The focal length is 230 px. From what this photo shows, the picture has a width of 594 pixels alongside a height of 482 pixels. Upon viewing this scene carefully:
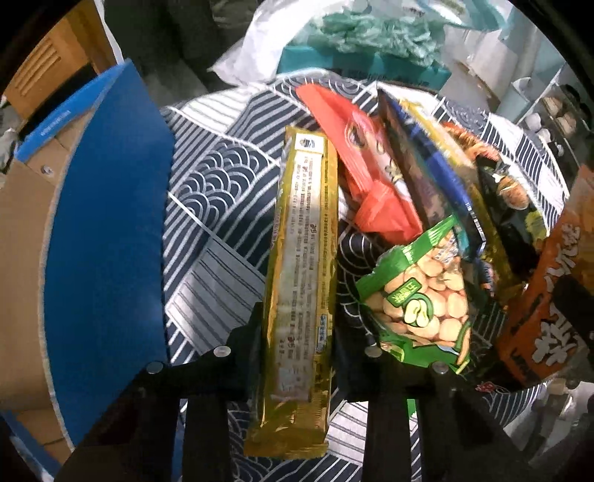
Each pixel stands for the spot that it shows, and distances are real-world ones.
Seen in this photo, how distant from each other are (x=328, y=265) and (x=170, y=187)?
0.477 ft

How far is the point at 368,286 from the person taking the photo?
4.33 inches

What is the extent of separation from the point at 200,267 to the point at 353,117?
0.440ft

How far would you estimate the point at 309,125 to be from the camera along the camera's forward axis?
16.0 cm

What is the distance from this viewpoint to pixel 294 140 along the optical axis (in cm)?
12.5

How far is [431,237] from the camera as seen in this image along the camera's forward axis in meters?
0.101

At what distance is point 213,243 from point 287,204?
0.197ft

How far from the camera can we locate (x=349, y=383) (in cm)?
6.5

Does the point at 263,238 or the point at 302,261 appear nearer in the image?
the point at 302,261

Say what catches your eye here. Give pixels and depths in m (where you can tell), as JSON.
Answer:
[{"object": "patterned tablecloth", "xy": [215, 185], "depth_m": 0.152}, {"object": "blue cardboard box", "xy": [108, 222], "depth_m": 0.102}, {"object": "red pack", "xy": [356, 156], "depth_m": 0.117}, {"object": "dark blue pack", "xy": [438, 178]}, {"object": "orange bag", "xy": [546, 296]}, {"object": "green bean pack", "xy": [423, 296]}]

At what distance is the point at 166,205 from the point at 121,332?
0.344 ft

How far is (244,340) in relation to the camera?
0.084 metres

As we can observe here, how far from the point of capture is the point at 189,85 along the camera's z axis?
1.522 feet

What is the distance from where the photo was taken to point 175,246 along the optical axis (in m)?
0.148

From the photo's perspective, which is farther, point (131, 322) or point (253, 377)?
point (131, 322)

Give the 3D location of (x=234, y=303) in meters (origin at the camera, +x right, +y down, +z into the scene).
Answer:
(-0.036, 0.032, 0.130)

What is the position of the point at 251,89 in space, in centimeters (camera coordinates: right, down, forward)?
(-4.0, -14.8, 16.9)

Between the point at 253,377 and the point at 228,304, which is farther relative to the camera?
the point at 228,304
